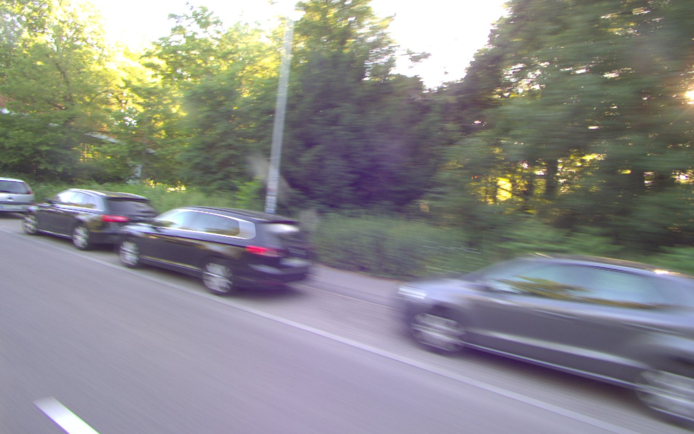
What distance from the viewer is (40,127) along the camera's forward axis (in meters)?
21.9

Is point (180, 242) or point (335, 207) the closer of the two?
point (180, 242)

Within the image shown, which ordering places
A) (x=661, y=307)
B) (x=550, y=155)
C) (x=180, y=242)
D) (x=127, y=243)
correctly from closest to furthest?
(x=661, y=307)
(x=180, y=242)
(x=127, y=243)
(x=550, y=155)

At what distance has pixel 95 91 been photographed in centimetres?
2437

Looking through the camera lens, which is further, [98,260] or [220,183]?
[220,183]

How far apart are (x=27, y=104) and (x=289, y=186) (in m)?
20.3

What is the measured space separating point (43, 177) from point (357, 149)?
22.4 metres

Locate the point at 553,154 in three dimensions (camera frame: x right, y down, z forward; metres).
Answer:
(5.66, -1.65, 10.47)

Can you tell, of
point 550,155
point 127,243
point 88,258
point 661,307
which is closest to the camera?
point 661,307

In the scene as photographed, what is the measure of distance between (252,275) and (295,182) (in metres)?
8.18

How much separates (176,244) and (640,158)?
10.4m

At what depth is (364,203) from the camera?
13267 millimetres

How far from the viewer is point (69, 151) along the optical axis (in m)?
24.8

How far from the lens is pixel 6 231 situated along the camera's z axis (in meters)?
11.4

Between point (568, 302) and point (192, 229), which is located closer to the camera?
point (568, 302)

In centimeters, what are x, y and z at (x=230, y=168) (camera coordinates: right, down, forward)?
(-500, -202, 1663)

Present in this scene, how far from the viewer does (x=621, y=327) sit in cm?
390

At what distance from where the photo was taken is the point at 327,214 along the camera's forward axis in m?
11.9

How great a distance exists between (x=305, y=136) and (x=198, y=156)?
5502 millimetres

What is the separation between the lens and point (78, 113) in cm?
2225

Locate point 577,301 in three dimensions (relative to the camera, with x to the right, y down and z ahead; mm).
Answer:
(2521, 885, 4129)

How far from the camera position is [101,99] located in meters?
25.5

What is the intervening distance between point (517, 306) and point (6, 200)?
17.1 meters
